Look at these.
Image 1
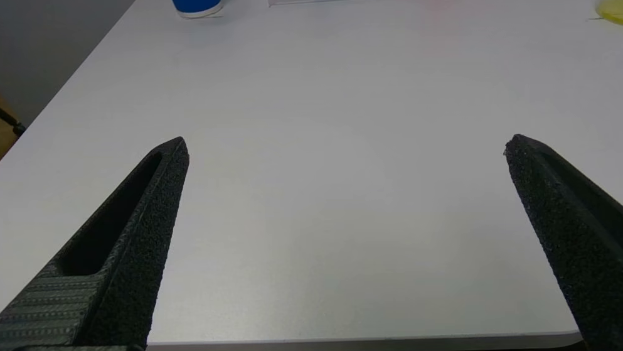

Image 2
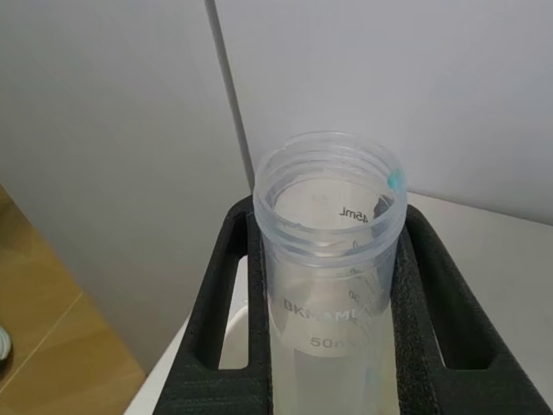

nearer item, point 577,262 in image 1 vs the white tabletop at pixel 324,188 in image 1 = point 577,262 in image 1
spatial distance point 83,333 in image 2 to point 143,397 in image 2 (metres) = 1.118
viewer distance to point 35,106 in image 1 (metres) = 0.936
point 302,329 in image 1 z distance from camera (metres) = 0.224
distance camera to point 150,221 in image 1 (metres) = 0.094
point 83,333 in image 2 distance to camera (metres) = 1.279
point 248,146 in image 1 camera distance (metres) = 0.336
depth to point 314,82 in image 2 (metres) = 0.308
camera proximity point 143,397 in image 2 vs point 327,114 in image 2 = point 143,397 in image 2
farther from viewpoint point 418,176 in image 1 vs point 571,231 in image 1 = point 418,176 in image 1
